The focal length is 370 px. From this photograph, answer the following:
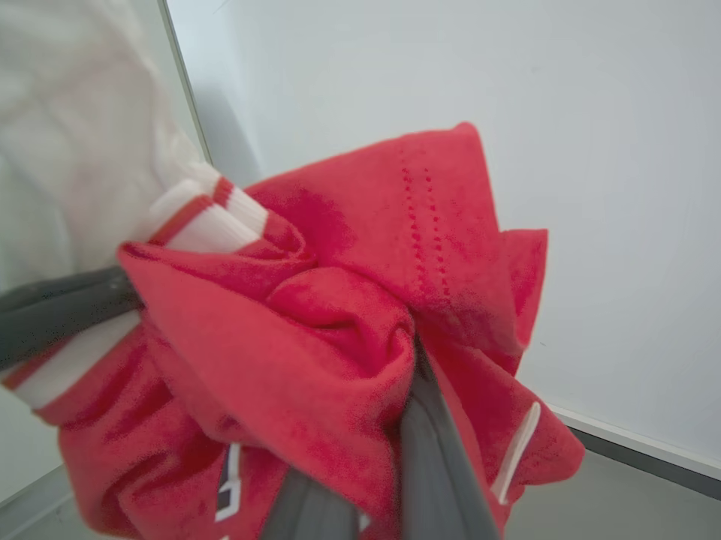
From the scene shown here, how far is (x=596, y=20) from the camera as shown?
39.7 centimetres

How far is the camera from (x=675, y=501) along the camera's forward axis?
48.2 cm

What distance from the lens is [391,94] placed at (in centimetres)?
60.2

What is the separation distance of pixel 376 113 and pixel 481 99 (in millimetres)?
185

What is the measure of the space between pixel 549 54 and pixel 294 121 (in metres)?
0.48

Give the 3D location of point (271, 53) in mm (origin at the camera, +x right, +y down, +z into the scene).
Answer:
(-163, -398, 723)

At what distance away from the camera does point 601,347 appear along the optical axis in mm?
550

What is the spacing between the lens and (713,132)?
36.7 cm

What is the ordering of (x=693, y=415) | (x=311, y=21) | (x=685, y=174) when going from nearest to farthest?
(x=685, y=174)
(x=693, y=415)
(x=311, y=21)

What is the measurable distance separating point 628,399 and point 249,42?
93.1 centimetres

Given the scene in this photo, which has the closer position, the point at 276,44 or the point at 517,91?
the point at 517,91

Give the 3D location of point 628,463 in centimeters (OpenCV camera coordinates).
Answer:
(45.5, 32.8, 56.3)

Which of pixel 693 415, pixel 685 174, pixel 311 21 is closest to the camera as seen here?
pixel 685 174

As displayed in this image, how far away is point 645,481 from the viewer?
526 mm

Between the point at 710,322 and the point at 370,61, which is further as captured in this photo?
the point at 370,61

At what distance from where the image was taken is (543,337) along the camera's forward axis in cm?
60.9

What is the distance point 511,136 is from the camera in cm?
50.9

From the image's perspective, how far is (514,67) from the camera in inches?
18.57

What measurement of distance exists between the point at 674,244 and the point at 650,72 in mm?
203

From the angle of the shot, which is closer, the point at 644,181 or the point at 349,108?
the point at 644,181

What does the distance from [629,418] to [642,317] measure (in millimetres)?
205

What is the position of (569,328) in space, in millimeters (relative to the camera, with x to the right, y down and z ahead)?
(339, 95, 571)

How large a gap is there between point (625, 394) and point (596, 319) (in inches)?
5.93
